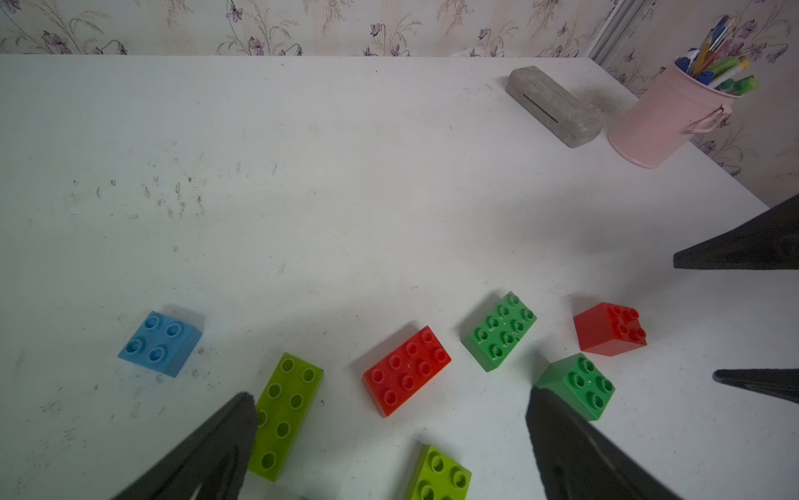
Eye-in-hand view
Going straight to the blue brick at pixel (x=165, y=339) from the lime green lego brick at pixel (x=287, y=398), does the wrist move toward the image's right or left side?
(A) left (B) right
A
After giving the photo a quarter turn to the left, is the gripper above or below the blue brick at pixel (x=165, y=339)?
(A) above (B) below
A
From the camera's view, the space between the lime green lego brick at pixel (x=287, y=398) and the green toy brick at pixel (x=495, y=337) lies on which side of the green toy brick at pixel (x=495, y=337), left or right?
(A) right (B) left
B
